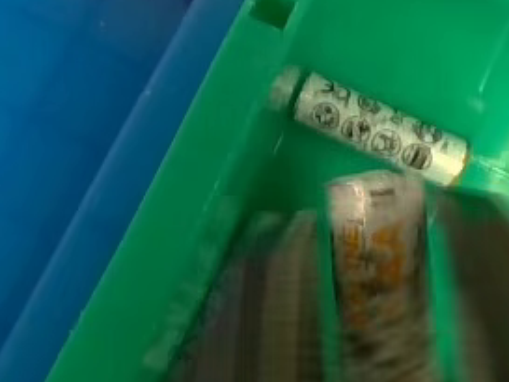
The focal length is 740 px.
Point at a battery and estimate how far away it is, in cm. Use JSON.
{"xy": [377, 127], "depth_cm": 19.0}
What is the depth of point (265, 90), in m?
0.12
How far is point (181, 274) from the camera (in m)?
0.11
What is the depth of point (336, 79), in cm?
18.6
